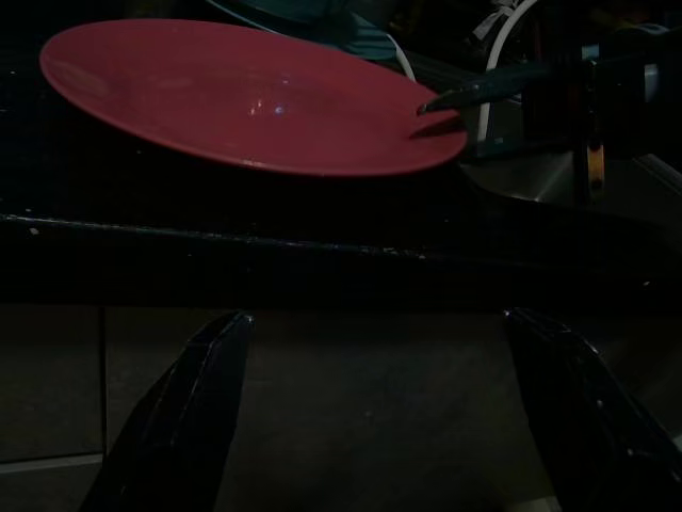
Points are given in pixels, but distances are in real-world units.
Euclidean point column 183, row 362–point column 145, row 364: 19.2 cm.
Euclidean point column 355, row 377–point column 168, row 373: 26.4 cm.
Euclidean point column 390, row 105–point column 212, row 239: 18.5 cm.
point column 183, row 362 z-depth: 8.4 cm.
z offset point column 390, row 105 from point column 145, row 364: 5.0 cm.
less depth (point column 355, row 377 vs point column 113, row 312): Point column 113, row 312.
